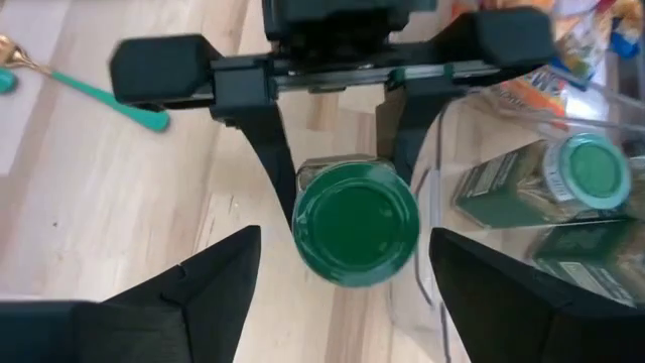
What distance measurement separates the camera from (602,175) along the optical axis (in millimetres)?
173

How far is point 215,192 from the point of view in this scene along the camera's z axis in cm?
27.5

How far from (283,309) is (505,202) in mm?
184

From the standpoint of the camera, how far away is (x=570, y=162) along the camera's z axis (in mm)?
174

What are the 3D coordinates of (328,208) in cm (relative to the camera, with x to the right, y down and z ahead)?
(0.3, 0.9, 11.8)

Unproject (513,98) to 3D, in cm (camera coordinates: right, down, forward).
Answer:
(18.4, -7.9, 30.8)

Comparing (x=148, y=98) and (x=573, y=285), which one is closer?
(x=573, y=285)

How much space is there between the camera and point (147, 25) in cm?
28.9

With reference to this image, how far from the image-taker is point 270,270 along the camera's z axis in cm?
27.0

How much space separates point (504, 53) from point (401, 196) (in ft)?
0.26

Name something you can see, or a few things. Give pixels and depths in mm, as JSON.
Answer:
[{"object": "green lid", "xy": [355, 224], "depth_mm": 118}]

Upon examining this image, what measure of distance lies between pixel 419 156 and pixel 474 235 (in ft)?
0.29

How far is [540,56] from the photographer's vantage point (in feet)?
0.45

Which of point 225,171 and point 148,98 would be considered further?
point 225,171

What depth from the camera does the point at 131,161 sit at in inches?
10.56

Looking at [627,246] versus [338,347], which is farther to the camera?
[338,347]

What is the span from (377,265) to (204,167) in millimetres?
204

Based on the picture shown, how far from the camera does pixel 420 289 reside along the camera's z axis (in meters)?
0.29
